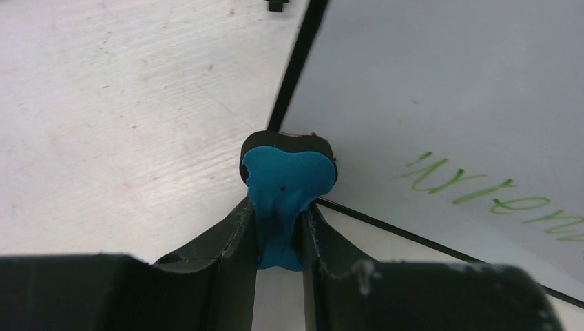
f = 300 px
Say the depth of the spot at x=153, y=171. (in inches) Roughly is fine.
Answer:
around 6 in
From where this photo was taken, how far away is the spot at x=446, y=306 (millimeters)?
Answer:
around 31 mm
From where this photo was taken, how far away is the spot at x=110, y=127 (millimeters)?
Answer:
around 159 mm
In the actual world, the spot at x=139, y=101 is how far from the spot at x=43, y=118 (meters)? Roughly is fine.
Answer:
around 0.05 m
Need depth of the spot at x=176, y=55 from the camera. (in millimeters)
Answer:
around 163 mm
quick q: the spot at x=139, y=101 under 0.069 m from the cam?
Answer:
no
